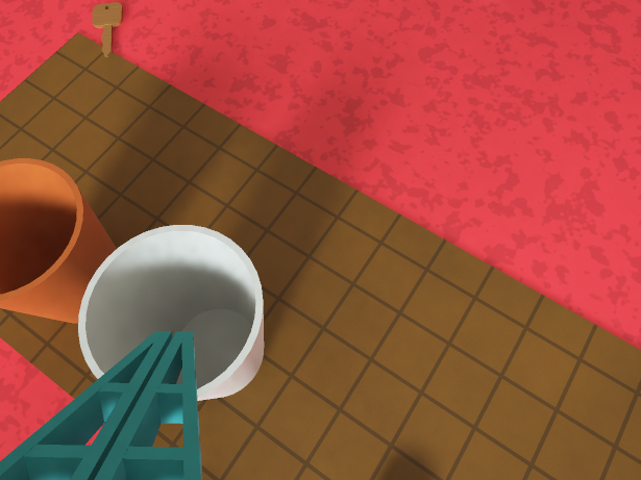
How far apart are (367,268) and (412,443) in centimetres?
10.2

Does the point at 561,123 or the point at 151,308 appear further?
the point at 561,123

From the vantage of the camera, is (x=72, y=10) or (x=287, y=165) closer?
(x=287, y=165)

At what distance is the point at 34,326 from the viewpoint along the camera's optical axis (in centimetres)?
29.6

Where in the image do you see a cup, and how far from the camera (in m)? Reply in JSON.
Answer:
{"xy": [178, 298], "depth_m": 0.267}

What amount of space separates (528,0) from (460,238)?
0.221 metres

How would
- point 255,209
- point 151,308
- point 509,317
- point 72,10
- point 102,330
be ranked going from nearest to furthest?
point 102,330, point 151,308, point 509,317, point 255,209, point 72,10

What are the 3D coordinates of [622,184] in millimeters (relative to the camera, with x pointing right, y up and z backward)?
(199, 36, -326)

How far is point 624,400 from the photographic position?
0.272 metres

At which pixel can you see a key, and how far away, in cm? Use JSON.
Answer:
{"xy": [107, 21], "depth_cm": 39.0}

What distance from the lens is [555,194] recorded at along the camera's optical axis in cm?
32.5

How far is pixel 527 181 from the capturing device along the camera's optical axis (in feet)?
1.079

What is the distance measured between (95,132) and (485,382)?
0.307 m

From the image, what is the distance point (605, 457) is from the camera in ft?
0.857

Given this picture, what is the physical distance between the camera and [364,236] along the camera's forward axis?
31.4cm

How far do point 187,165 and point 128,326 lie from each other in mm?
139

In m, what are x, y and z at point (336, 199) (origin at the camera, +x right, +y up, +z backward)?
(0.010, 0.027, -0.325)

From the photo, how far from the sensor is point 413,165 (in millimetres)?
336

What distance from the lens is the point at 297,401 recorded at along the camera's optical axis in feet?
0.905
